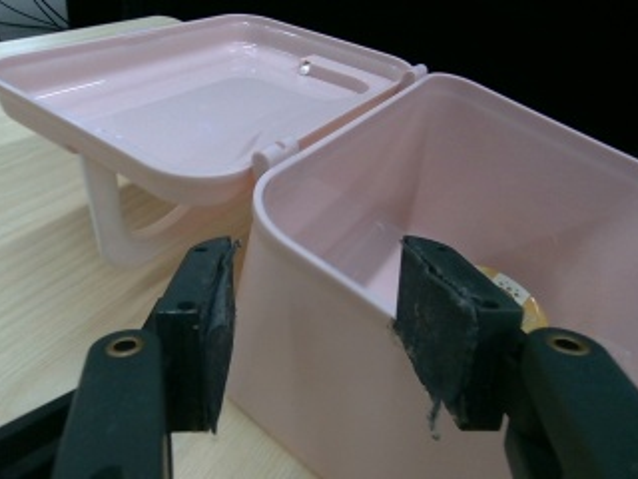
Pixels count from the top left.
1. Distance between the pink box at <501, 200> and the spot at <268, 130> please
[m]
0.172
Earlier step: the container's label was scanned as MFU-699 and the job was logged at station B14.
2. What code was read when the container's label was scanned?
The label was scanned as MFU-699.
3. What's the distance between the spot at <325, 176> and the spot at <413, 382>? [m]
0.109
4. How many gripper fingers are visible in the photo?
Two gripper fingers are visible.
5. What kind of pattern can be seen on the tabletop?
The tabletop has a light wood-grain pattern.
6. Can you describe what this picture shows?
A dark two-fingered gripper is positioned at the side wall of an open, pale pink plastic box with a hinged lid, which stands on a light wooden surface and has a partly hidden yellowish item inside.
